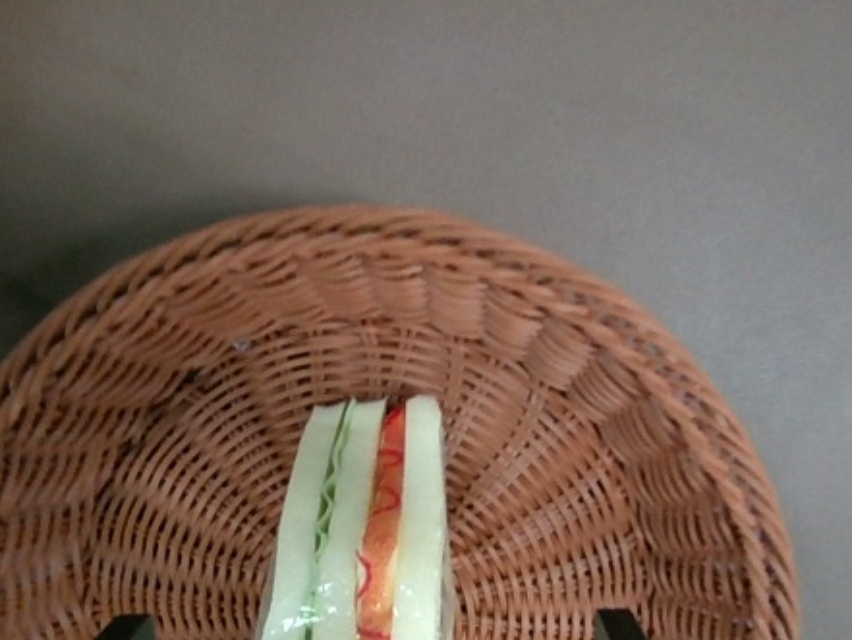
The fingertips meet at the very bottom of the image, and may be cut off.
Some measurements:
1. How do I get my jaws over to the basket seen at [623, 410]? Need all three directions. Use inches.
2.5in right / 1.0in up / 3.8in forward
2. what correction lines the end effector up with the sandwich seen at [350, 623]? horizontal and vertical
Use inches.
0.9in left / 0.9in down
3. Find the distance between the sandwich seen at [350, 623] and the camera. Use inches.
Approximately 8.3in
